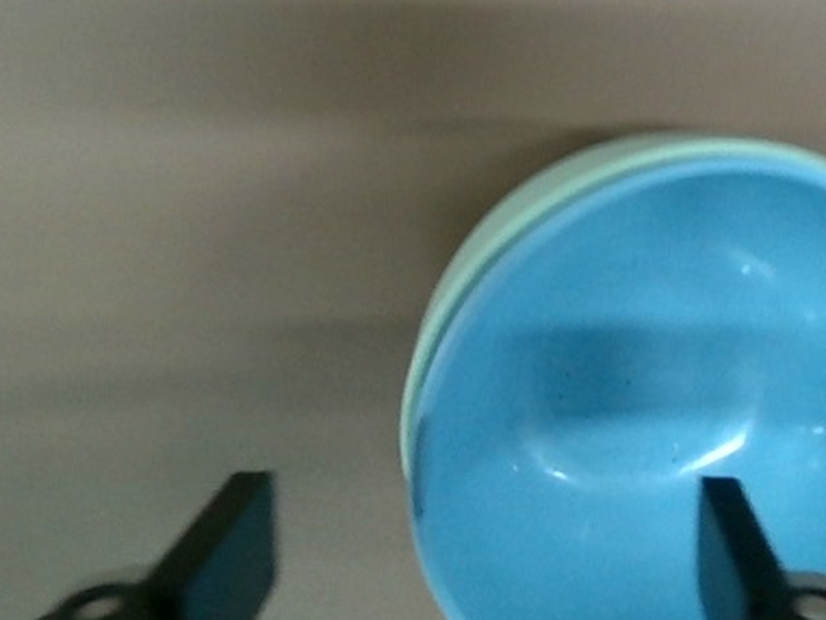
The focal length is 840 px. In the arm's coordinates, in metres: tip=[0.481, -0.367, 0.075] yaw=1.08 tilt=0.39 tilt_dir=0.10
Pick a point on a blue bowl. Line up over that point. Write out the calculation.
Blue bowl: at (723, 308)
Spot straight below the gripper: (438, 296)
Error right in the image ≈ 0.081 m
Error up in the image ≈ -0.009 m
Image right, in the arm's axes = (cos(yaw), sin(yaw)) = (cos(1.08), sin(1.08)) = (0.471, 0.882)
Image up, in the arm's axes = (-sin(yaw), cos(yaw)) = (-0.882, 0.471)
Move = error right × image right + error up × image up = 0.081 × (0.471, 0.882) + (-0.009) × (-0.882, 0.471) = (0.046, 0.067) m
New position = tip + move = (0.481, -0.367) + (0.046, 0.067) = (0.527, -0.300) m
Distance to move = √(0.046² + 0.067²) = 0.081 m
Already lined up (within 0.02 m)? 0.081 ≥ 0.02, so no
